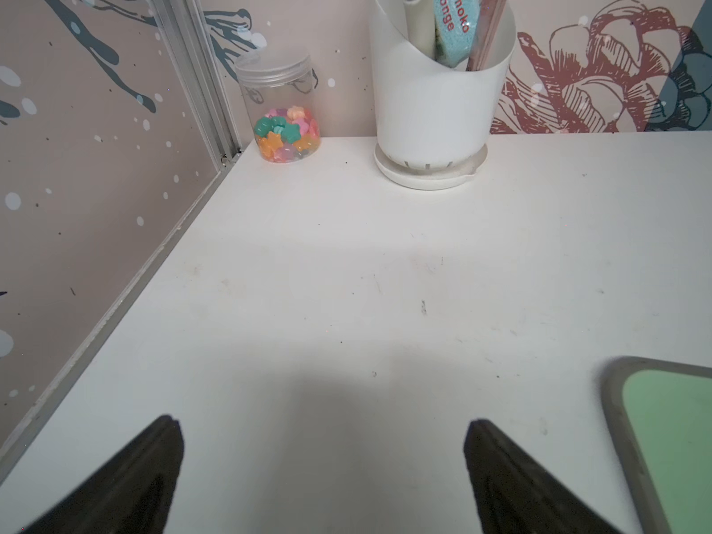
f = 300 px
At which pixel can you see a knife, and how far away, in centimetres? This photo doesn't show any knife.
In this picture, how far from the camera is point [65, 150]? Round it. Around 25 centimeters.
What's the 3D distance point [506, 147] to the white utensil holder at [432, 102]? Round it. Around 15 centimeters.
